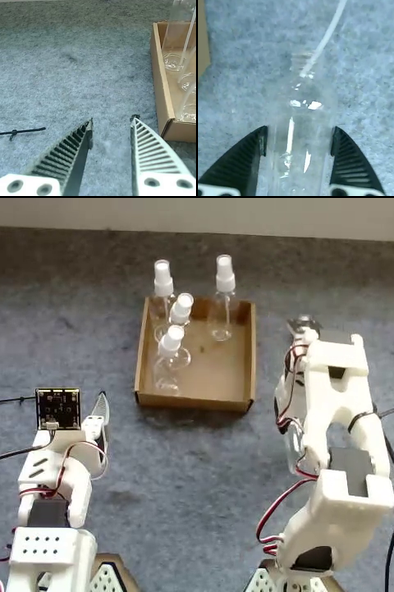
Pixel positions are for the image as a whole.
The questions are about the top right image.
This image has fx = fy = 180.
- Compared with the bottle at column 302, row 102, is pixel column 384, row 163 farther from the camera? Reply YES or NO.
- YES
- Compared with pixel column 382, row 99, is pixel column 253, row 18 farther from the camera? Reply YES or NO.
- NO
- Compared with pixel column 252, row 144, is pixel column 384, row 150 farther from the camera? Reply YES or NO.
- YES
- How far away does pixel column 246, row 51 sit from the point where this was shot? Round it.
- 11 cm from the camera.
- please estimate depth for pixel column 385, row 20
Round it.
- 10 cm.
